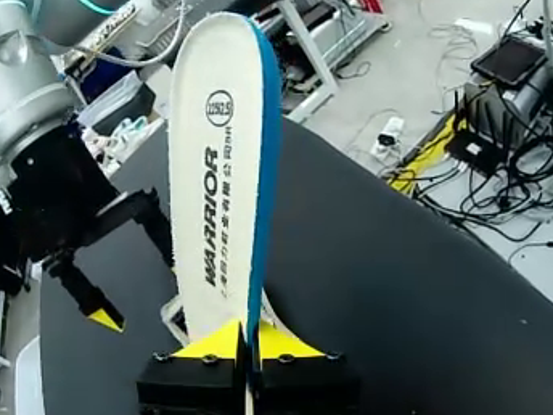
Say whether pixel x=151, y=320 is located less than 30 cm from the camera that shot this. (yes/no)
no
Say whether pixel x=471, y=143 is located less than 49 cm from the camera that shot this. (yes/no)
no
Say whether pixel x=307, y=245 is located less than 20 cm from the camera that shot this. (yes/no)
no
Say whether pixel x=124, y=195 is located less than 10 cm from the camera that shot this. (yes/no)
no
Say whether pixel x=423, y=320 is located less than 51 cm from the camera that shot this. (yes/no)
yes
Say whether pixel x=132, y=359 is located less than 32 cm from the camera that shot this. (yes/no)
no
